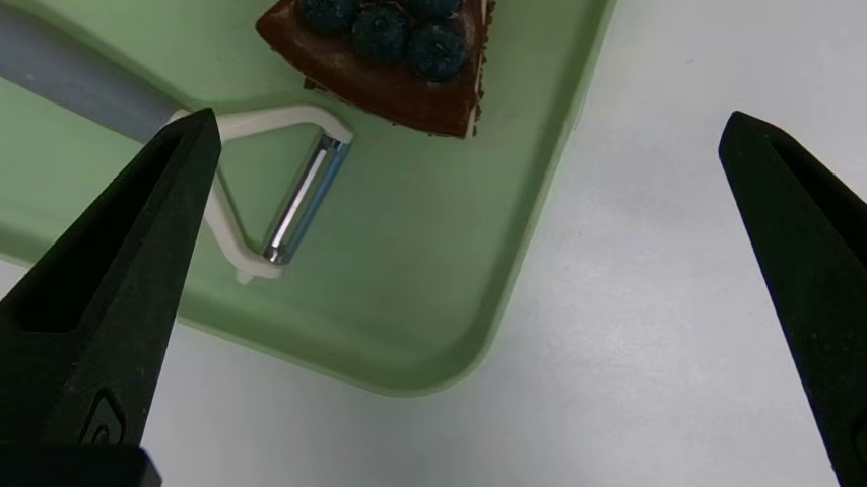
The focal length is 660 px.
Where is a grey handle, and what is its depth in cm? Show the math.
Location: (1, 38)
Edge pixels: (45, 97), (73, 40)
Span in pixels = sqrt((73 - 45)**2 + (97 - 40)**2) = 64 px
Real span ~ 2.2 cm
Depth = focal length * real span / span in pixels = 660 * 2.2 / 64 = 22.7 cm
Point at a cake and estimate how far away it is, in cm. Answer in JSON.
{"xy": [380, 22], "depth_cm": 17.8}
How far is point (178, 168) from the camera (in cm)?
10.0
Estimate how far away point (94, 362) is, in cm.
7.2
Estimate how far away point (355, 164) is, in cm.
23.7
